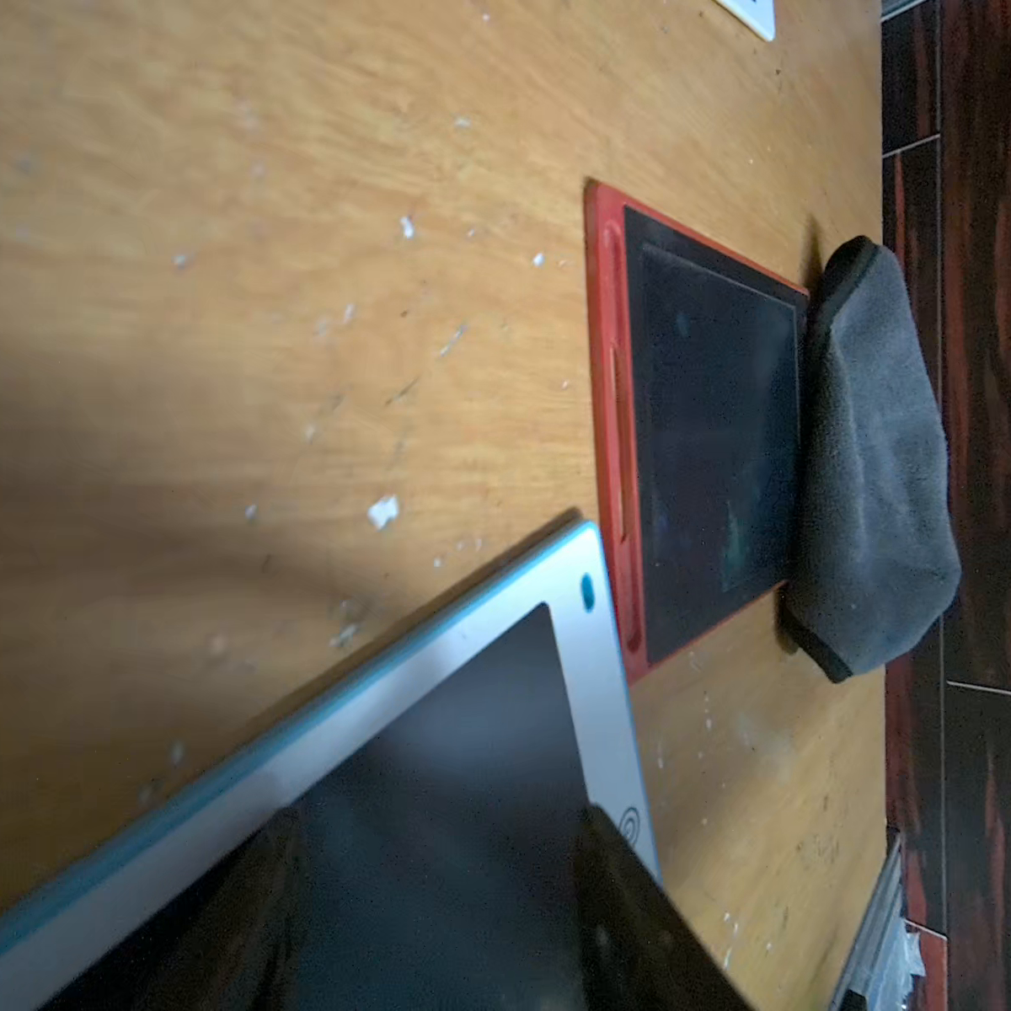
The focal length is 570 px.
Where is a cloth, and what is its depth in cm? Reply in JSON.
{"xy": [875, 566], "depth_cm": 28.9}
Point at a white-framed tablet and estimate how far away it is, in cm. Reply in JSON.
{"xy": [488, 640], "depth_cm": 12.9}
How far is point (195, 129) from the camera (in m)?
0.088
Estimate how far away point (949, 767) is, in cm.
51.8
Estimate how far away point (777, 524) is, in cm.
28.2
